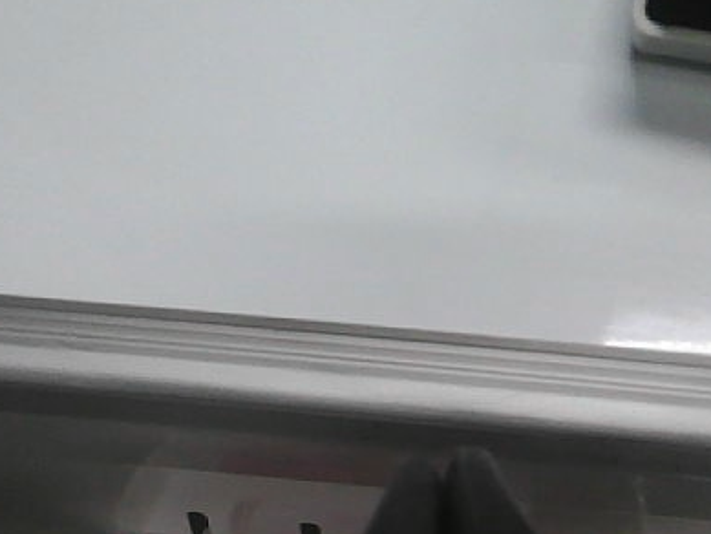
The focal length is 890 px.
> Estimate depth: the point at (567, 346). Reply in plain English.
200 millimetres or so.
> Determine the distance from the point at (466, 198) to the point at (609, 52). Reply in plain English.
The distance is about 47 millimetres.
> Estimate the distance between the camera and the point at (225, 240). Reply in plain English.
It's about 219 millimetres away.
